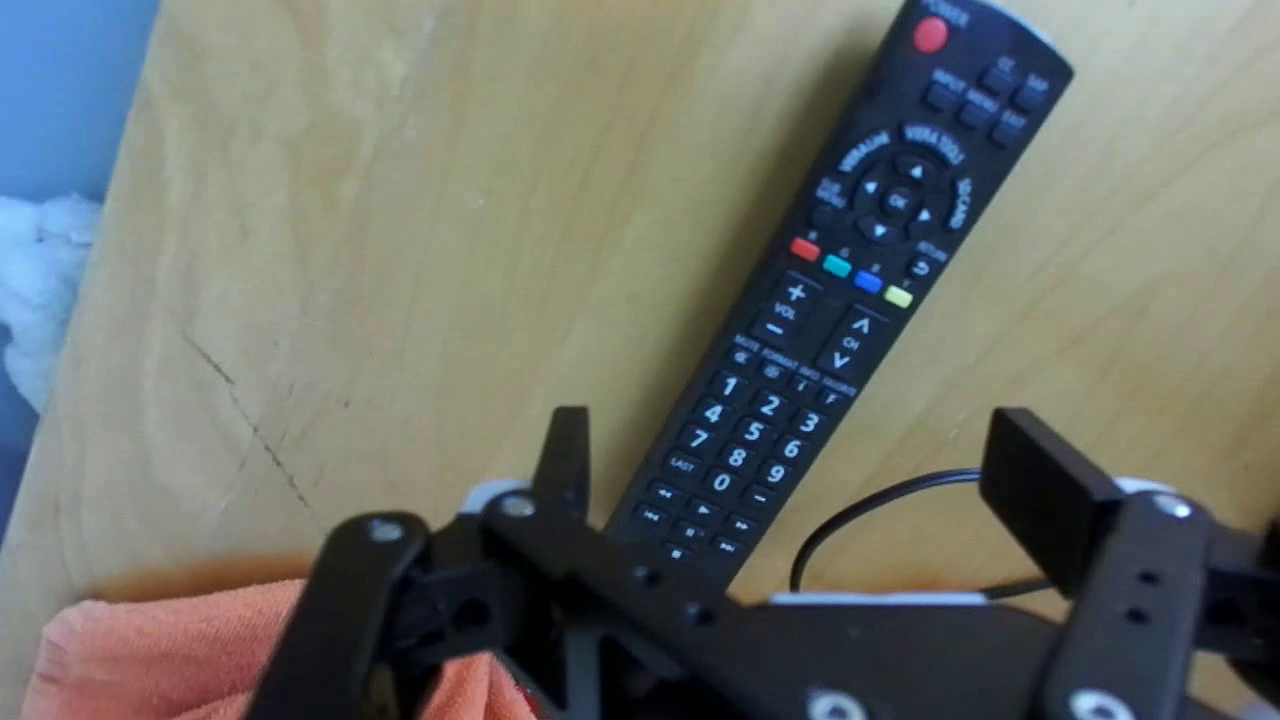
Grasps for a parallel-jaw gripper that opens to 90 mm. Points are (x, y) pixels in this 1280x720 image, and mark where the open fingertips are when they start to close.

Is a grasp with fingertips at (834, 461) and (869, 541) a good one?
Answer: Yes

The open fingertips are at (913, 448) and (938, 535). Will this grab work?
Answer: No

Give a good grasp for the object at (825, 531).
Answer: [[848, 468], [874, 529]]

